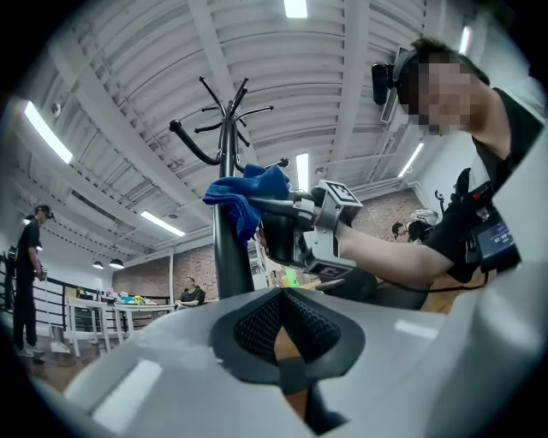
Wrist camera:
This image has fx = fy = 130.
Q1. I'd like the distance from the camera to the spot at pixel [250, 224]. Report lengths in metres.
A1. 0.161 m

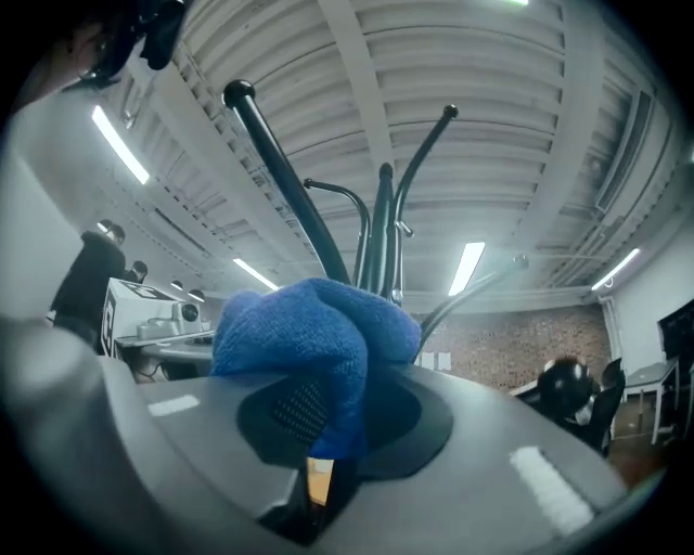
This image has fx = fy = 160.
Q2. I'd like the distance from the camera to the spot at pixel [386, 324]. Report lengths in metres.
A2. 0.079 m

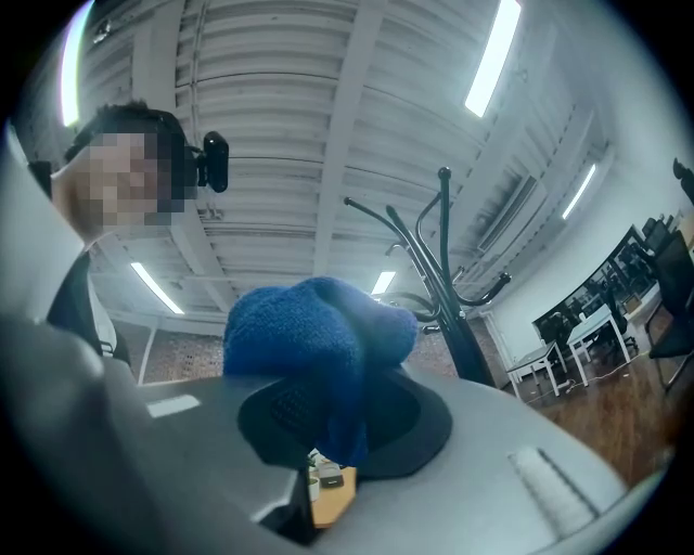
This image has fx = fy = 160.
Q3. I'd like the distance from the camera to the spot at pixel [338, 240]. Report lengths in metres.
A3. 2.146 m

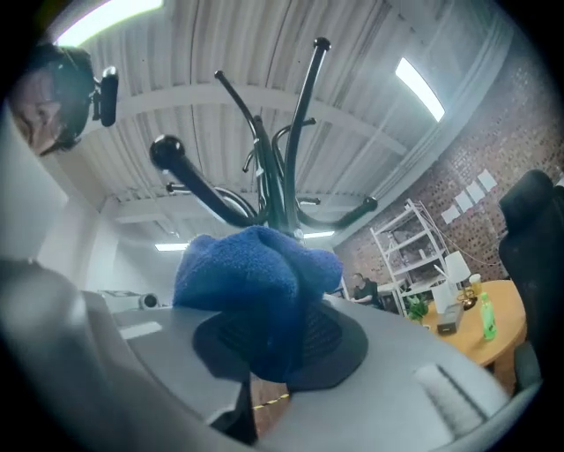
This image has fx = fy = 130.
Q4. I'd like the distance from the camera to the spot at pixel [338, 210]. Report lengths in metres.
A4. 2.841 m

